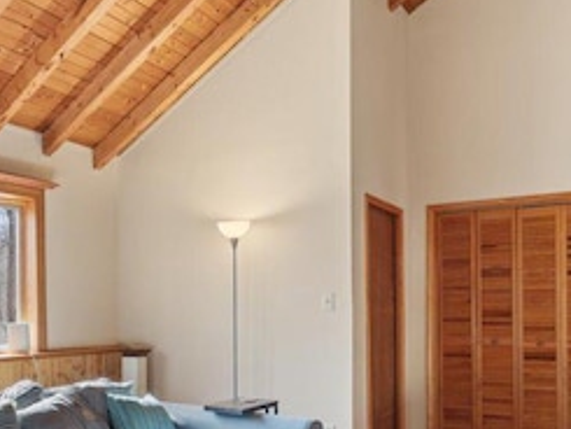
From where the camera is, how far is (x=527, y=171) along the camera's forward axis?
19.1 ft

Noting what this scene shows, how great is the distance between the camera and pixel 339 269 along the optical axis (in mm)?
4841

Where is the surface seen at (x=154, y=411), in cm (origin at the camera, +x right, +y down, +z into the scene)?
(-72, 110, 364)

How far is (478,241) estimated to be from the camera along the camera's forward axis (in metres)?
5.92

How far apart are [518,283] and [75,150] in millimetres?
3627

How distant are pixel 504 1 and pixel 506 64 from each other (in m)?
0.49

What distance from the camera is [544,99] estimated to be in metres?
5.84

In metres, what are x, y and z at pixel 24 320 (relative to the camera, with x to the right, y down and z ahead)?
(-1.98, 0.80, 4.85)

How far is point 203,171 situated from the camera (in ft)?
17.8

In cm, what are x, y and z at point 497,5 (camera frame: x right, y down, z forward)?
(155, -158, 607)

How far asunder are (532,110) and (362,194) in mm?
1643

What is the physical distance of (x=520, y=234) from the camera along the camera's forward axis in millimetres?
5812

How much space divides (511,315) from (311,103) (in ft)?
7.60

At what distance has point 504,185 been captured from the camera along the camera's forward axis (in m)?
5.87

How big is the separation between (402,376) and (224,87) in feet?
8.93

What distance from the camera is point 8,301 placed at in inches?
190

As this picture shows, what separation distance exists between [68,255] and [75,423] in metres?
2.20

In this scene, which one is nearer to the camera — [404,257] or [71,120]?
[71,120]

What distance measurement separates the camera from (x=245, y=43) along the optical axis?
5.39 m

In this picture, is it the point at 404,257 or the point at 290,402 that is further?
the point at 404,257

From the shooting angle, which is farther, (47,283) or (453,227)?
(453,227)
